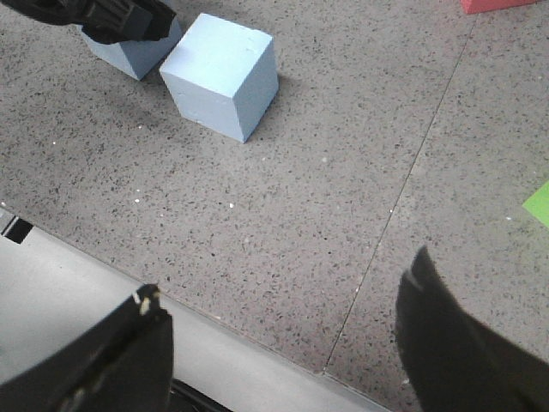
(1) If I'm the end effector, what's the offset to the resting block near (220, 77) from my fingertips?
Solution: The fingertips need to go 1.6 inches left, 1.8 inches up and 8.0 inches forward.
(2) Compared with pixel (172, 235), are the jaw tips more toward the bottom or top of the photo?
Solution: The jaw tips are nearer the bottom of the photo than pixel (172, 235).
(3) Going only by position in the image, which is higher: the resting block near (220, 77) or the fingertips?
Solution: The resting block near (220, 77) is higher in the image.
